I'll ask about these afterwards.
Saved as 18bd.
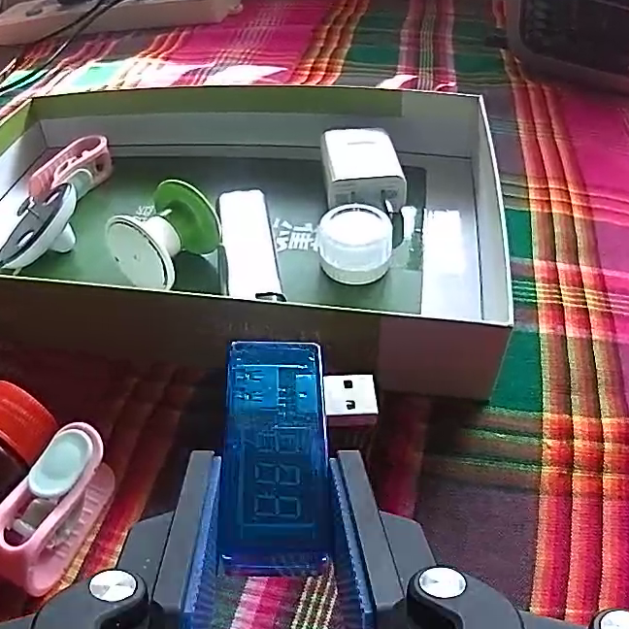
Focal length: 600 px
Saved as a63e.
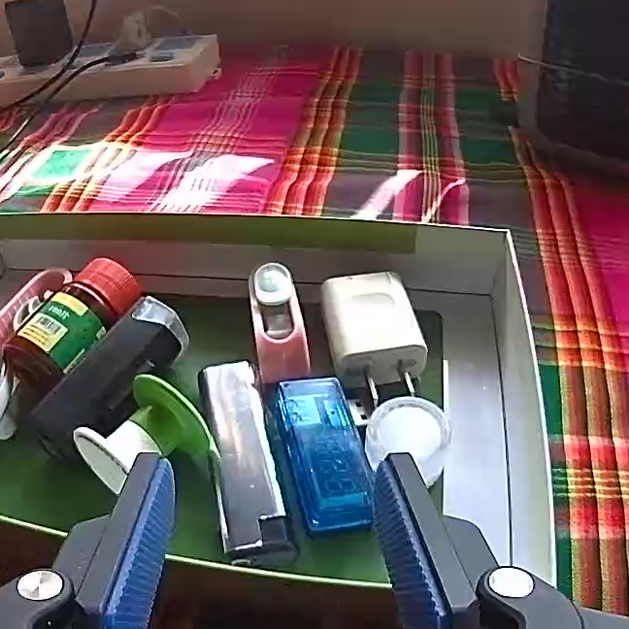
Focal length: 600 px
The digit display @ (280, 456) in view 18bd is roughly 2.2cm across.
